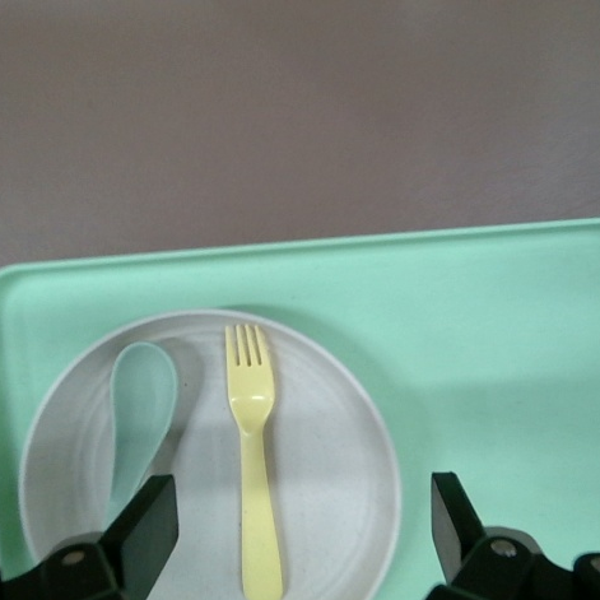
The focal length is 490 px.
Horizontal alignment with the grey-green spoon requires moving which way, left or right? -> Left
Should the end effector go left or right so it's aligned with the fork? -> Left
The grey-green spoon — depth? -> Approximately 27.3 centimeters
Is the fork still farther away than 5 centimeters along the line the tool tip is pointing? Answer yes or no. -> Yes
